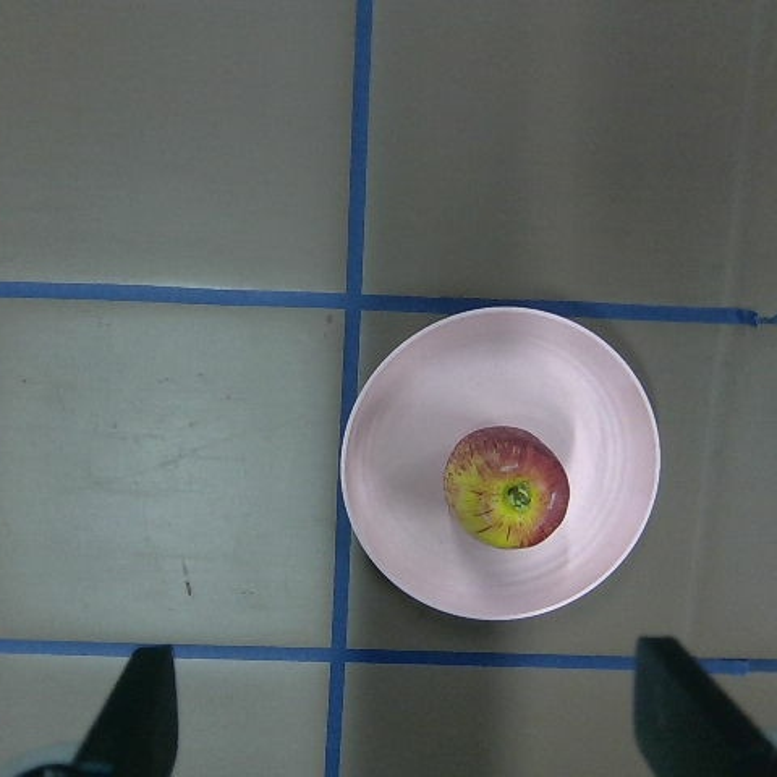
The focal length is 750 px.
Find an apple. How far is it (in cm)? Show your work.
Position in the image: (507, 489)
Edges: (460, 441), (551, 533)
Size in pixels = √((551 − 460)² + (533 − 441)²) = 129 px
True size ≈ 7.3 cm
Depth = focal length × true size / size in pixels = 750 × 7.3 / 129 = 42.4 cm
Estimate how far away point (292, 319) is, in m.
0.48
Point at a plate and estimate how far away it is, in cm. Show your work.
Position in the image: (525, 368)
Edges: (387, 577), (614, 350)
Size in pixels = √((614 − 387)² + (577 − 350)²) = 321 px
True size ≈ 20.0 cm
Depth = focal length × true size / size in pixels = 750 × 20.0 / 321 = 46.7 cm
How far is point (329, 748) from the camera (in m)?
0.52
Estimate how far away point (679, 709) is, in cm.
12.8
